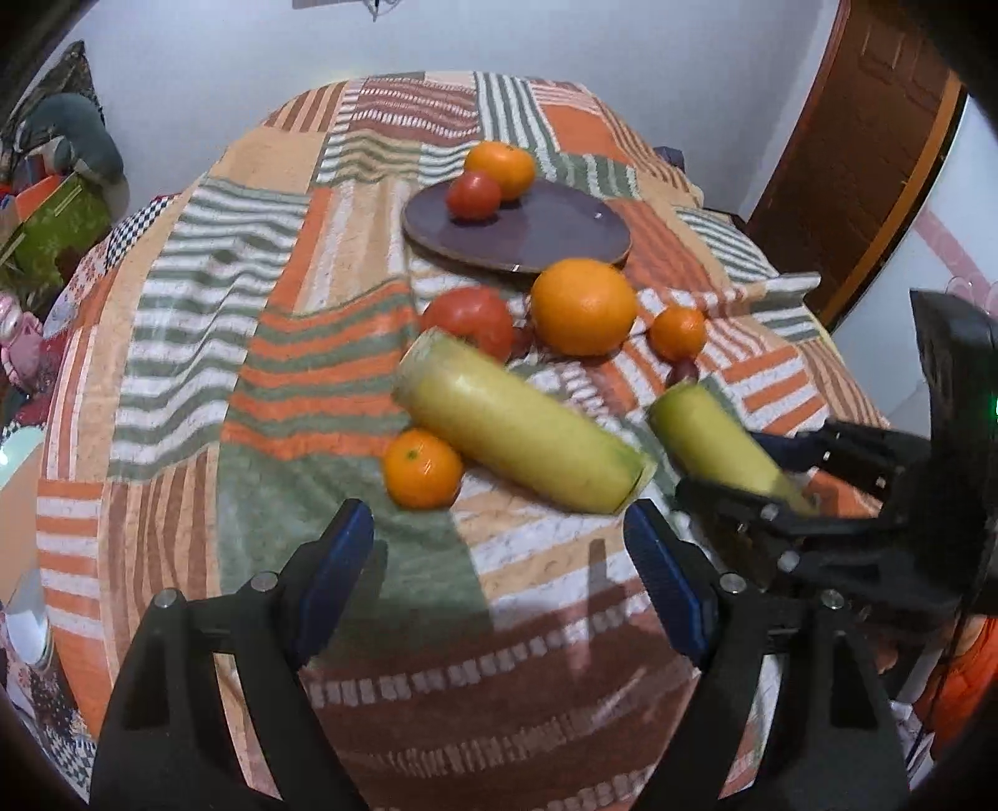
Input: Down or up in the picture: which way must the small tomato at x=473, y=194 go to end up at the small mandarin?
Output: down
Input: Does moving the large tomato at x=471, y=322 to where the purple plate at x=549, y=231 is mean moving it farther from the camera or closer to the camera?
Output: farther
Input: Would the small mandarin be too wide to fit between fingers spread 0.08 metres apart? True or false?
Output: false
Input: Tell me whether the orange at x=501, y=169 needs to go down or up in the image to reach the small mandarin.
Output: down
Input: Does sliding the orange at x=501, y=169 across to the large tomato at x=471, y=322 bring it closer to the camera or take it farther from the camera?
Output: closer
